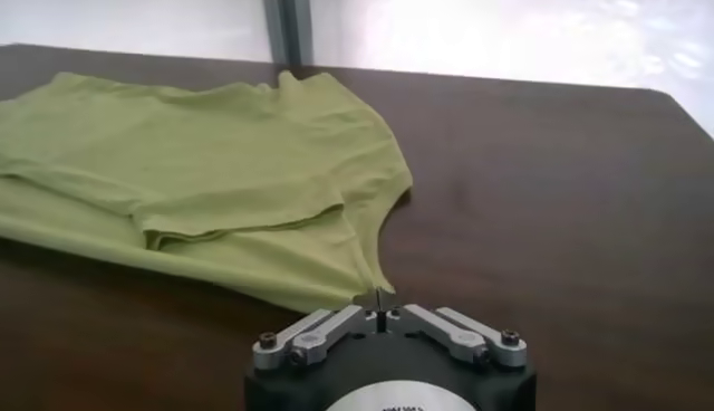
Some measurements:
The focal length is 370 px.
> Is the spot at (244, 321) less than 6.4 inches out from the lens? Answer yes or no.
No
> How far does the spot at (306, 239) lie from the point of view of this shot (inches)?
I'd say 14.6 inches.
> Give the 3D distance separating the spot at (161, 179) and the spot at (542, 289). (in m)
Looks like 0.438 meters.
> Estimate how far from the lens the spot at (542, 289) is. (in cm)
It's 34.3 centimeters away.
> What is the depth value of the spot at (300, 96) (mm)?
The depth is 593 millimeters.
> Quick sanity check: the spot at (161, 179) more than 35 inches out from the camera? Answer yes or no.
No
